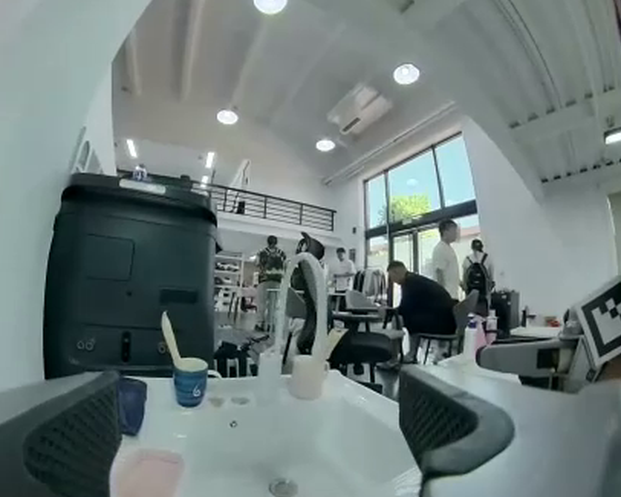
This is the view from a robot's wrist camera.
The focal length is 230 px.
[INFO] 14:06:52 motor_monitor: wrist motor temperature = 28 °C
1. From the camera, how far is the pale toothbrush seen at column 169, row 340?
0.38m
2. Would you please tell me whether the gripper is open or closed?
It is open.
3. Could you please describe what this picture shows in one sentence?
A gripper is held over a white sink with a cup on its rim, in a bright, high-ceilinged room where several people are standing or sitting.
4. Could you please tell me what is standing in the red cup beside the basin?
The cup is blue; it holds a pale, long-handled item.
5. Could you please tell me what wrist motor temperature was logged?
The logged wrist motor temperature was 28 °C.
